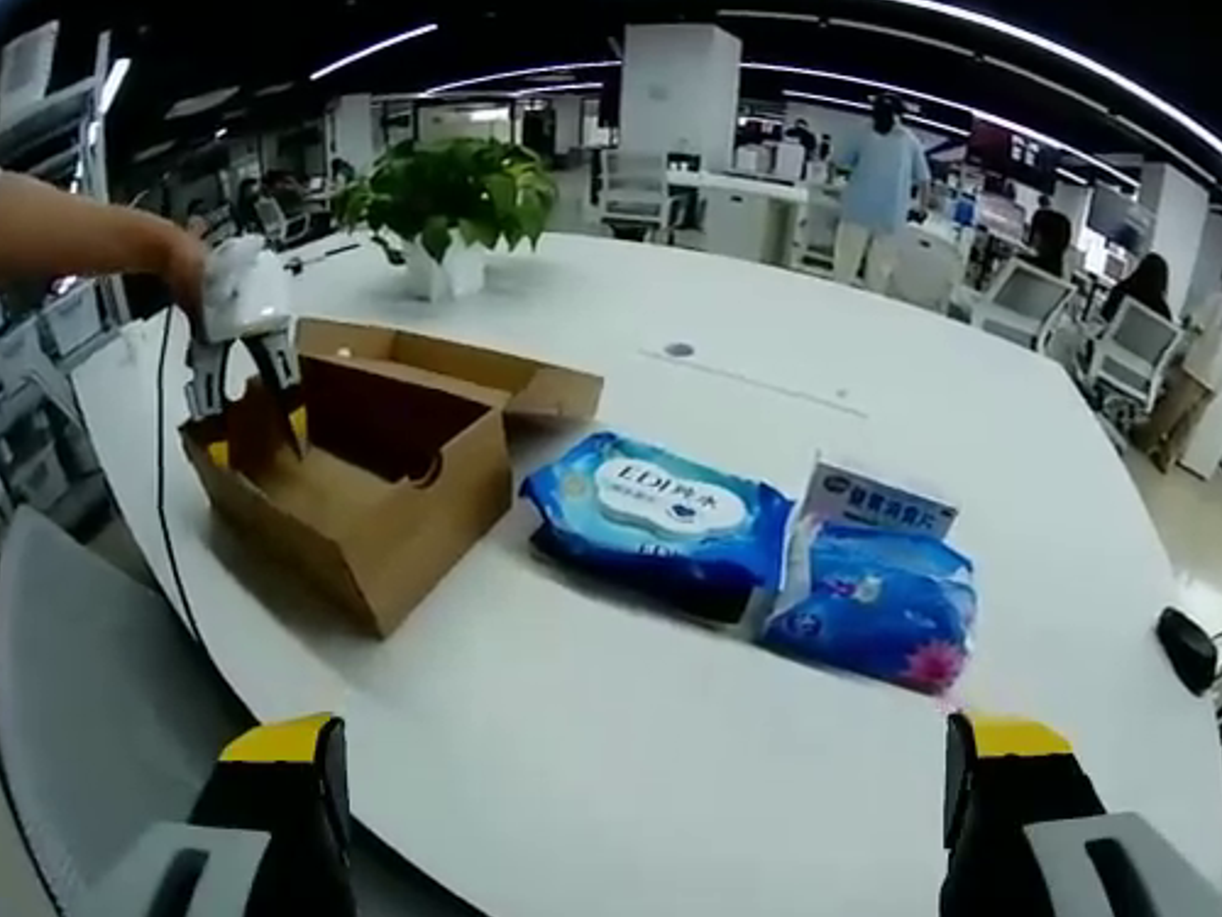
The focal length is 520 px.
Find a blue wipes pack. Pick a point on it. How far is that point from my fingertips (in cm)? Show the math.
Where the fingertips would meet: pixel (688, 708), depth ≈ 12.8 cm
Blue wipes pack: pixel (687, 531), depth ≈ 32.4 cm
Ahead = object depth − fingertip depth = 32.4 − 12.8 = 19.6 cm
Right of the fingertips ≈ 1.5 cm
Down from the fingertips ≈ -3.4 cm
Total distance = √(ahead² + right² + down²) = √(19.6² + 1.5² + (-3.4)²) = 19.9 cm
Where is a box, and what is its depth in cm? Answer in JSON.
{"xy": [846, 492], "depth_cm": 36.0}
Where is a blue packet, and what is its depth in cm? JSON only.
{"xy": [873, 602], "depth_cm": 27.6}
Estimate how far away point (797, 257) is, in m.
2.858
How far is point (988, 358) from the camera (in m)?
0.767
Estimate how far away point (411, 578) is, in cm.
30.6
